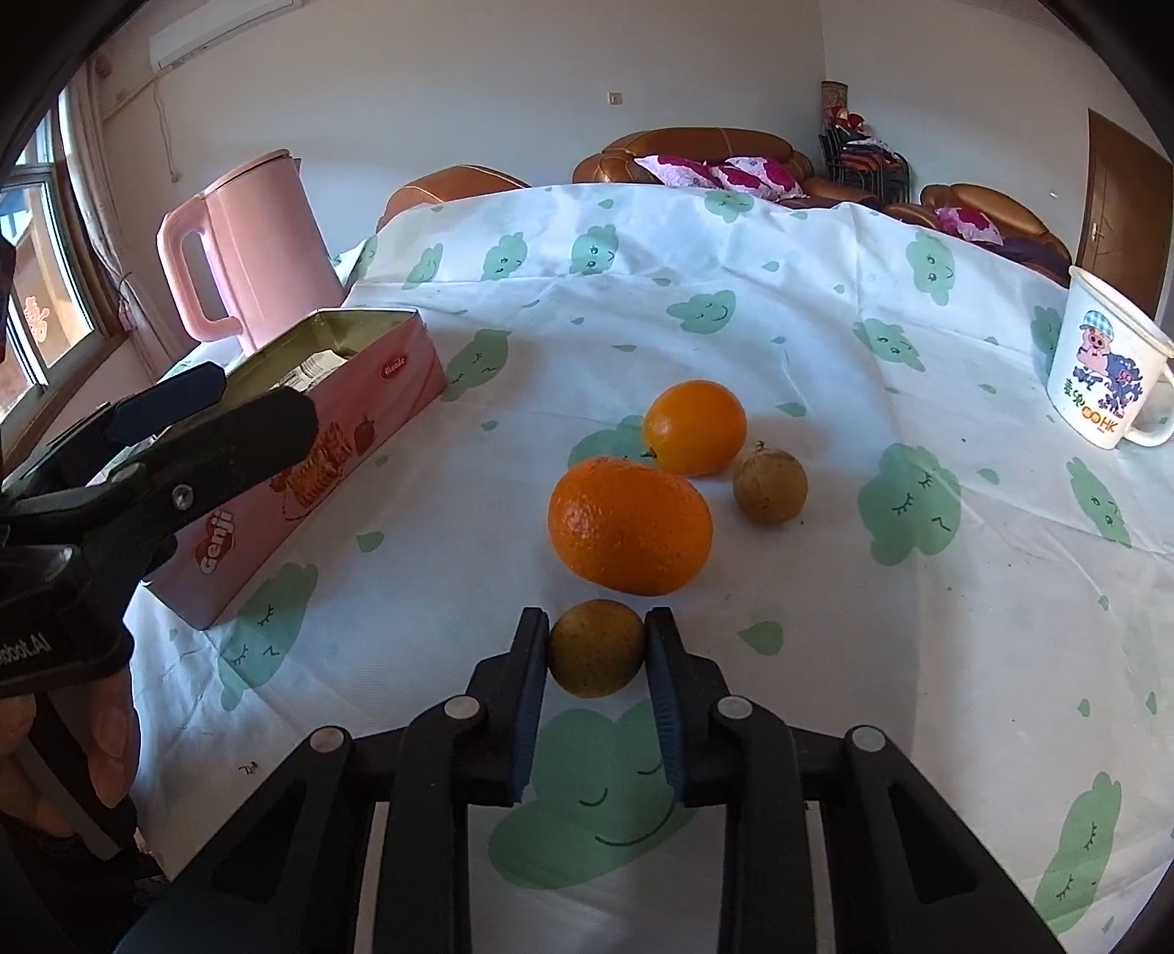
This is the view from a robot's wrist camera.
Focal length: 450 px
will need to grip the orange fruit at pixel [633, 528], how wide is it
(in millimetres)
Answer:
45 mm
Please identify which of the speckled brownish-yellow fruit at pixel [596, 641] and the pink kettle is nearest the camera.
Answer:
The speckled brownish-yellow fruit
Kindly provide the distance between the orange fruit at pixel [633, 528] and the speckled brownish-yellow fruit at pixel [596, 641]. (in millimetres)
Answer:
30 mm
